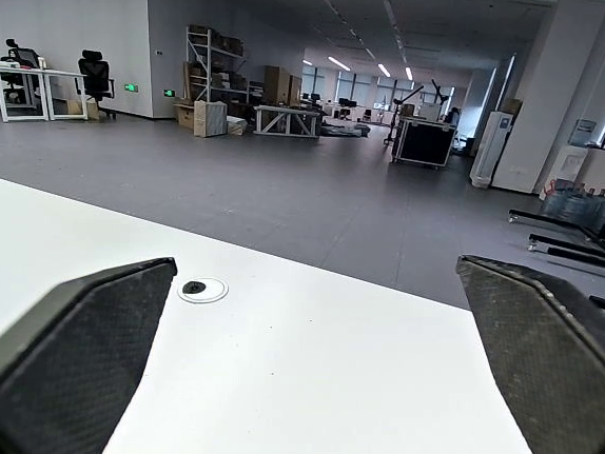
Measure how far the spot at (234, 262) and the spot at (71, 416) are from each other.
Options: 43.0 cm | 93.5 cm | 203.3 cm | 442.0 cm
43.0 cm
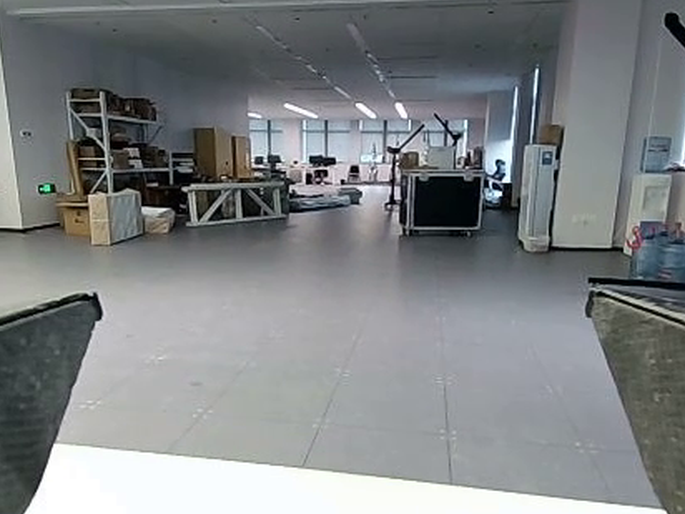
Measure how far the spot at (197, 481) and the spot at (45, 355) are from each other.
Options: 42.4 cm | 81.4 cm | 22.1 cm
42.4 cm
